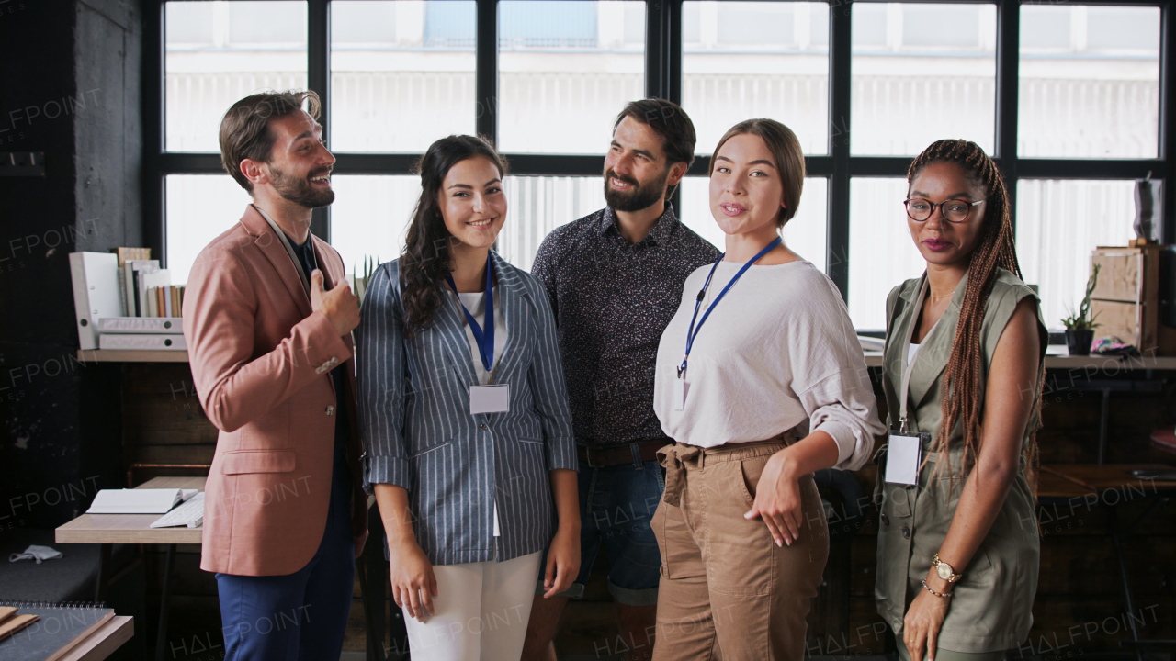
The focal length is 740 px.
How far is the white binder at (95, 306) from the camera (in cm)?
276.8
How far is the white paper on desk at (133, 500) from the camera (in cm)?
234.6
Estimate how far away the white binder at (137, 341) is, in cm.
278.5
